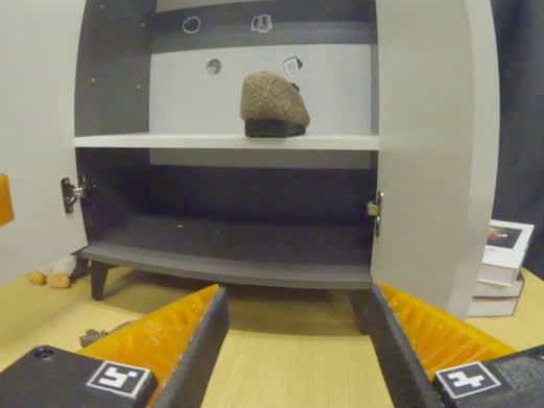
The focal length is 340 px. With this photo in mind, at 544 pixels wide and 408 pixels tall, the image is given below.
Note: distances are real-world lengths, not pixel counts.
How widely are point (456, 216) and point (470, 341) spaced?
81 millimetres

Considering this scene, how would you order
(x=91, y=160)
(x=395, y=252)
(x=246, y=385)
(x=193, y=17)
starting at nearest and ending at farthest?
(x=395, y=252) < (x=246, y=385) < (x=91, y=160) < (x=193, y=17)

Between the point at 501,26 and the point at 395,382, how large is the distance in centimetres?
107.7

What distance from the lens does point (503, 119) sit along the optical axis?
75.5 cm

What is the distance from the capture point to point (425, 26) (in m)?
0.173

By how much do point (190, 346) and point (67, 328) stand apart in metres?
0.504

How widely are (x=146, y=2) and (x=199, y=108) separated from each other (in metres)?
0.317

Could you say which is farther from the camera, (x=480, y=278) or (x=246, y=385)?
(x=480, y=278)

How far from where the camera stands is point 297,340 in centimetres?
45.8

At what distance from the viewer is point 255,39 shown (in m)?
0.617

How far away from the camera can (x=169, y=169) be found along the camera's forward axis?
2.414 ft

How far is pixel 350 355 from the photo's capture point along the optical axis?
1.356 ft

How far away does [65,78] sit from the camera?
0.416 meters

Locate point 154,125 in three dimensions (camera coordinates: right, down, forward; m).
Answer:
(-0.274, -0.196, 0.715)

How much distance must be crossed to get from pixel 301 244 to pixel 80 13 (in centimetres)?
57.9

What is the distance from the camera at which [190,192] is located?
740 millimetres

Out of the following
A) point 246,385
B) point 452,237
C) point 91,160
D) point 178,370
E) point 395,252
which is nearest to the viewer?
point 178,370

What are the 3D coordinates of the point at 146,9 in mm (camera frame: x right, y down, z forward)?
(-296, -481, 594)

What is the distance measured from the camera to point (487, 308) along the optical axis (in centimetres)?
45.9

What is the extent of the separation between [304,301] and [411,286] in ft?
1.213

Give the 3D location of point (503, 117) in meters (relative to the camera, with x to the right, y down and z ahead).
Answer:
(0.660, -0.259, 0.753)

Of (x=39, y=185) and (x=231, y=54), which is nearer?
(x=39, y=185)

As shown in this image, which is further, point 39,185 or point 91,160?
point 91,160
